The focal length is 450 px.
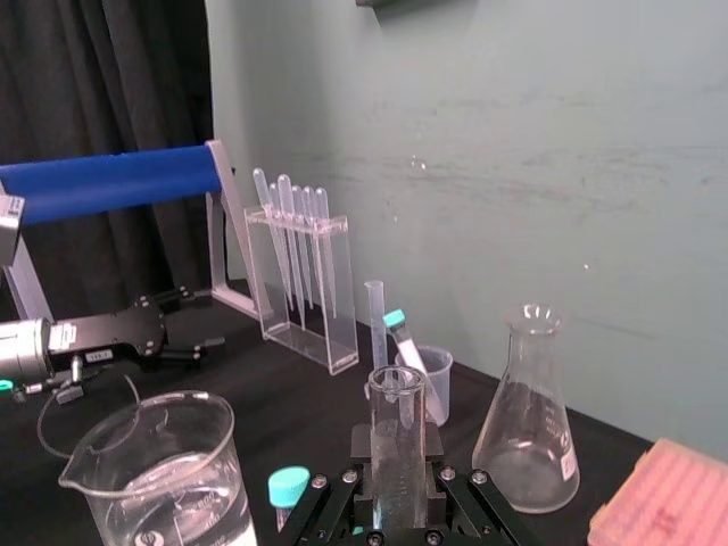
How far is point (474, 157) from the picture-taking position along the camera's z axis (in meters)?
0.765

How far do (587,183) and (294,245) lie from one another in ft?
1.389

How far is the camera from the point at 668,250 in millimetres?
584

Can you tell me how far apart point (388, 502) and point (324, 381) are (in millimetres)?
407

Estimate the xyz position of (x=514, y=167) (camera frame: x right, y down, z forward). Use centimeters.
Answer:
(23.4, -18.0, 71.5)

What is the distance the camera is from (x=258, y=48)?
3.788 feet

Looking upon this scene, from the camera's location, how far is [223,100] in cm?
137.0

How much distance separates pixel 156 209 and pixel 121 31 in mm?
334

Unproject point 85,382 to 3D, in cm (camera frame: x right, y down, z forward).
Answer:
(-36.3, 13.2, 57.0)

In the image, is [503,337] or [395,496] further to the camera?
[503,337]

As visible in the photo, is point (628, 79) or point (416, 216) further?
point (416, 216)

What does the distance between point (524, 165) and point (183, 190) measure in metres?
0.517

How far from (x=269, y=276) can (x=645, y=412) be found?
1.952 ft

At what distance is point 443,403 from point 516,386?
12.2cm

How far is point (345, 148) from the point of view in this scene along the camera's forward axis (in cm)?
101.2

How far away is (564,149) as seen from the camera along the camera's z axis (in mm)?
648

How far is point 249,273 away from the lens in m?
0.703

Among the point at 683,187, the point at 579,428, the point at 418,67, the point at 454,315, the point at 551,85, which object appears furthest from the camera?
the point at 454,315

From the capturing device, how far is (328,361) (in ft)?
1.888

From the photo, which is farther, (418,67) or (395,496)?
(418,67)

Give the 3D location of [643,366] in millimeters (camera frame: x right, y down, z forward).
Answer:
(403, 127, 652)

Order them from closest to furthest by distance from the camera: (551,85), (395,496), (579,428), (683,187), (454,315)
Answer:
(395,496) → (579,428) → (683,187) → (551,85) → (454,315)

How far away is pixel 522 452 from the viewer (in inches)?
13.55
